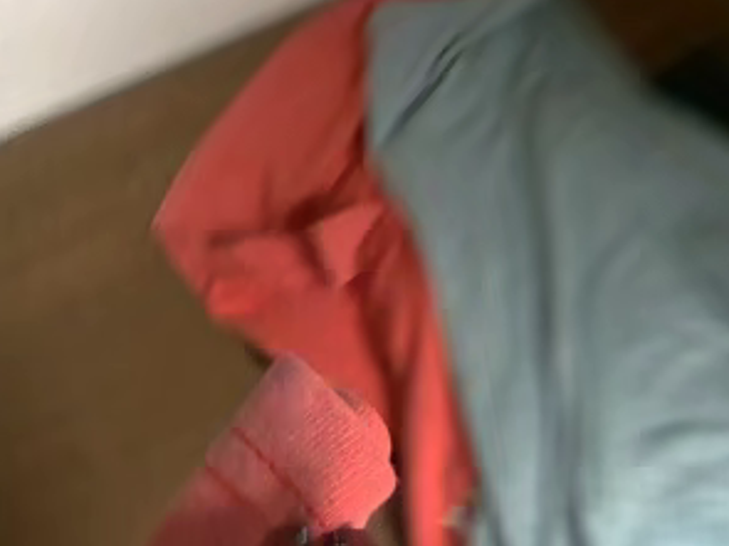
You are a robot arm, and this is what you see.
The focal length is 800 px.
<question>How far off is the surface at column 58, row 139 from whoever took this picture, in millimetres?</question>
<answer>602 millimetres from the camera.</answer>
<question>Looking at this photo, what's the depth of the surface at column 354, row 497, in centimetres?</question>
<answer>11 centimetres from the camera.</answer>
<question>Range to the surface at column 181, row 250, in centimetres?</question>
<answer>It's 56 centimetres away.</answer>
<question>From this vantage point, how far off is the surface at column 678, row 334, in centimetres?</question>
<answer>Approximately 50 centimetres.</answer>
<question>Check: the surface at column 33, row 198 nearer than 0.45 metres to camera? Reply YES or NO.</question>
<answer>NO</answer>
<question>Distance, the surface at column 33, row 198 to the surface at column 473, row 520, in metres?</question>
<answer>It's about 0.39 metres.</answer>
